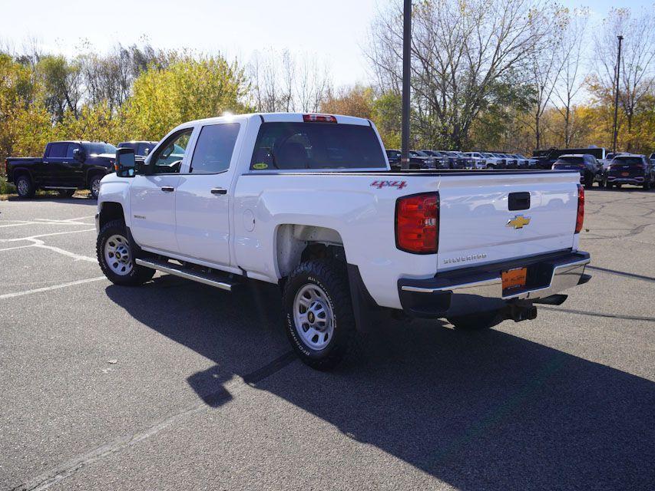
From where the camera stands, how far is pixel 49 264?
8690 mm

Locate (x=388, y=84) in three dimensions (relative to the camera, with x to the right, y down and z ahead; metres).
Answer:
(4.68, -12.22, 42.08)

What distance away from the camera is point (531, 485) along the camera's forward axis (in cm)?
281

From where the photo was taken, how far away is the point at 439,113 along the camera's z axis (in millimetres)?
41536

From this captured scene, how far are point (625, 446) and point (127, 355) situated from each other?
378 cm

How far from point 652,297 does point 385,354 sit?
12.6ft

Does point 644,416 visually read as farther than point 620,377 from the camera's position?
No

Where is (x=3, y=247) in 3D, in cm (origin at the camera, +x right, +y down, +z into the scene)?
(-587, 3, 1023)

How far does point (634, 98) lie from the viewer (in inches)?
2260

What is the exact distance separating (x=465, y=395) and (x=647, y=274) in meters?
5.40

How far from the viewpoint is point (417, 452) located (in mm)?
3167

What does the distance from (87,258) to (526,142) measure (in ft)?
243

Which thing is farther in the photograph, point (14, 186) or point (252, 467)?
point (14, 186)

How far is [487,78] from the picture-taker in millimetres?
39576

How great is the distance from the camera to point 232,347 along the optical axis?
197 inches

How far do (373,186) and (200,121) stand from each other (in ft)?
9.32

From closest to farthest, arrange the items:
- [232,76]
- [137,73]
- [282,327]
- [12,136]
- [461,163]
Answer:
[282,327], [461,163], [12,136], [232,76], [137,73]

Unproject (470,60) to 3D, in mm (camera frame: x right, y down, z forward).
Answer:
(10047, -13036, 38772)

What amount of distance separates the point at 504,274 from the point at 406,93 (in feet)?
25.4

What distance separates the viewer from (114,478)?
2.94m

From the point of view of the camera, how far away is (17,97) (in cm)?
3077

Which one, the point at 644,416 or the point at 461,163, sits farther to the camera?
the point at 461,163

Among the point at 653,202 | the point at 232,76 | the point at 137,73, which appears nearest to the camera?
the point at 653,202
